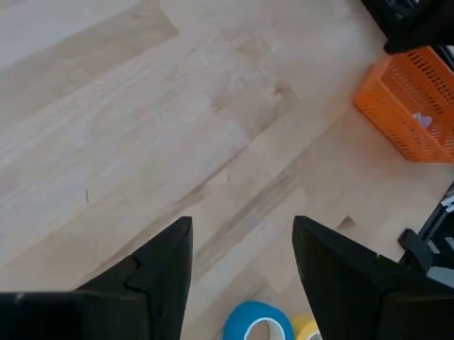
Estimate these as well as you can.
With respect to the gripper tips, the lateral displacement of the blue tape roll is 2.7 cm right.
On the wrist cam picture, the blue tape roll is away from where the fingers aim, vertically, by 16.0 cm down.
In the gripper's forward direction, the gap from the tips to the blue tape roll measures 12.3 cm.
